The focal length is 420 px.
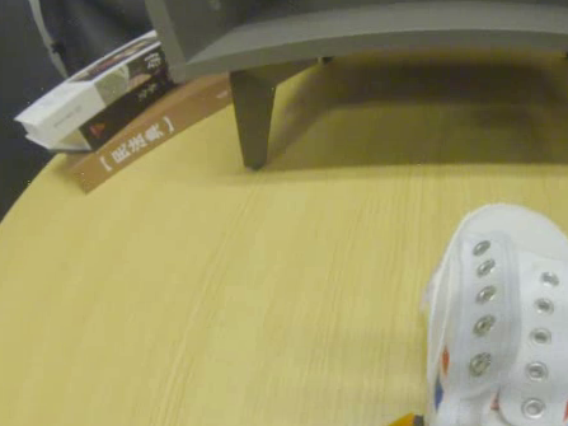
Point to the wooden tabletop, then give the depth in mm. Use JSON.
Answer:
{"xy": [231, 328], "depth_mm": 222}

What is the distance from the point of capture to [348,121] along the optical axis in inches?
14.01

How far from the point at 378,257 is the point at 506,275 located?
0.106m

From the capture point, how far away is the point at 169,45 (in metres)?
0.253

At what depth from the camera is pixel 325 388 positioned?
6.97 inches

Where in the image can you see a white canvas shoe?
(519,333)

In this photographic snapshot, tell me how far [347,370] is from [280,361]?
0.035 m

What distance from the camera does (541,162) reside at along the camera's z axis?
0.250 meters

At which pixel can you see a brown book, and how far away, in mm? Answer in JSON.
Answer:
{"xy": [142, 141], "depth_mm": 432}

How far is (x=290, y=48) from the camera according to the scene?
22.9 cm

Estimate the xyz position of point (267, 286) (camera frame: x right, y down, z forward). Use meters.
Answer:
(-0.010, 0.048, 0.238)

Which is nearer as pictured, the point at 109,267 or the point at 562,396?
the point at 562,396

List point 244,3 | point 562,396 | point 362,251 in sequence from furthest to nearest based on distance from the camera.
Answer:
point 244,3, point 362,251, point 562,396

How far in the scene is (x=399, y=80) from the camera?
0.398m

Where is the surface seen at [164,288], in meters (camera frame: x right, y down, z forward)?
(-0.081, 0.053, 0.267)

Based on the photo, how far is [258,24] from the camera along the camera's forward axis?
0.959ft

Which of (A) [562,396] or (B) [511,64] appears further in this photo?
(B) [511,64]

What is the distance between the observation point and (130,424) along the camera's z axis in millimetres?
195

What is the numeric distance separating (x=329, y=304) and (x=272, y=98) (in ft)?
0.599

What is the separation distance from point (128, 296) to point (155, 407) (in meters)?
0.097
